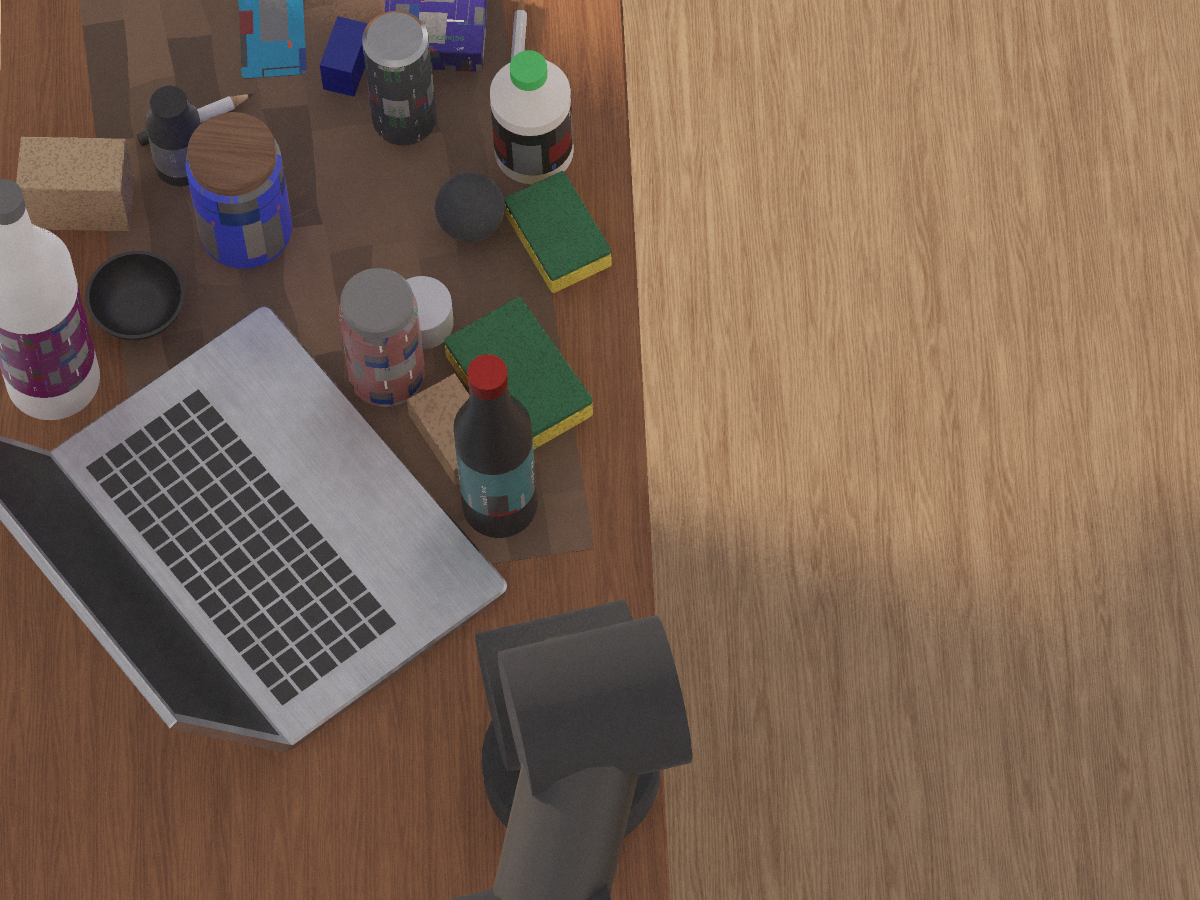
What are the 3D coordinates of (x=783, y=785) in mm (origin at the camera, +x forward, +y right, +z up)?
(4556, 176, -322)

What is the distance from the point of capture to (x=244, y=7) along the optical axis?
397.8 centimetres

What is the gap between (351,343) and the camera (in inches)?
146.65

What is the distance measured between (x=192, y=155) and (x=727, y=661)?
1.057m

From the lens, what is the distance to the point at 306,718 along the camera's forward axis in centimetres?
368.2

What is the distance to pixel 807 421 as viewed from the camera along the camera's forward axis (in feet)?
15.506

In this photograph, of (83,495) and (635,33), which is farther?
(635,33)

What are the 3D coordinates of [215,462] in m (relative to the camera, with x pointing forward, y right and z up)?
(3.779, -0.306, -0.010)

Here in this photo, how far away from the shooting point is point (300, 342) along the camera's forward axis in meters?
3.828

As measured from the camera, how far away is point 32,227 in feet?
11.840

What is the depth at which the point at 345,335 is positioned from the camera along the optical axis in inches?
146.65

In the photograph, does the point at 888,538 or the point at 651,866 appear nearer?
the point at 651,866

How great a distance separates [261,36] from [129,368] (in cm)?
32.4

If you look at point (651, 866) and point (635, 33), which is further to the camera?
point (635, 33)

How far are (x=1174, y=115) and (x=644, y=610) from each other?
1352 mm

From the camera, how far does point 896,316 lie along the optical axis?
15.668 feet

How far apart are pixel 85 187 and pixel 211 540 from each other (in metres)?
0.313

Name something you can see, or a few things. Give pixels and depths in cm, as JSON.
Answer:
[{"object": "laptop", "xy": [246, 541], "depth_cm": 374.9}, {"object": "bowl", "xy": [135, 295], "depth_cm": 385.7}]
